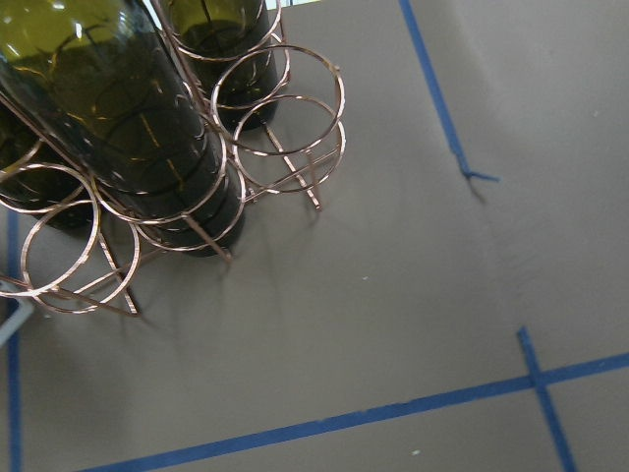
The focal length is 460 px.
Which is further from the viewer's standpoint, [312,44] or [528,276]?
[312,44]

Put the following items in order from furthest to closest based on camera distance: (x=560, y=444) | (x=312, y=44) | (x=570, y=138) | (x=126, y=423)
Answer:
1. (x=312, y=44)
2. (x=570, y=138)
3. (x=126, y=423)
4. (x=560, y=444)

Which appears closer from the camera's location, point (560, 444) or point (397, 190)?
point (560, 444)

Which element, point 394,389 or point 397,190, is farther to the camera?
point 397,190

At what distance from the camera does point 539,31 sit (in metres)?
0.43

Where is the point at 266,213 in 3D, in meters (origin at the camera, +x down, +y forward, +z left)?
(-0.021, 0.394, 0.041)

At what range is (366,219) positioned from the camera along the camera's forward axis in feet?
1.27

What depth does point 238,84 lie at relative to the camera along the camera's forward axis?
1.178 ft

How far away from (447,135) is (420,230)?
9.3cm

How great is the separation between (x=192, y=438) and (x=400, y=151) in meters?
0.29

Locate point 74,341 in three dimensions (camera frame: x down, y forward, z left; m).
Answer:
(0.084, 0.373, 0.197)

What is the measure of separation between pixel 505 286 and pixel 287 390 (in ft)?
0.62

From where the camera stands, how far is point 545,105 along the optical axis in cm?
40.6

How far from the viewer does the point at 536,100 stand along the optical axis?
40.8cm

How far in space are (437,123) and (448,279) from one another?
0.467 ft

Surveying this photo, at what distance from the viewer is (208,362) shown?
1.182 ft

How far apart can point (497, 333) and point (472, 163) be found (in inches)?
5.69

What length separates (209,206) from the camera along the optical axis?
1.020 ft

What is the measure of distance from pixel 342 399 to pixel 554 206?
0.767ft

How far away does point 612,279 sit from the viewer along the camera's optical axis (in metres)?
0.36

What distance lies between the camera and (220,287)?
37.7 centimetres

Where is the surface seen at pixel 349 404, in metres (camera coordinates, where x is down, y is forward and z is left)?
(0.125, 0.343, -0.026)

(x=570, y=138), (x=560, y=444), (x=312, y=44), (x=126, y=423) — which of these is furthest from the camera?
(x=312, y=44)
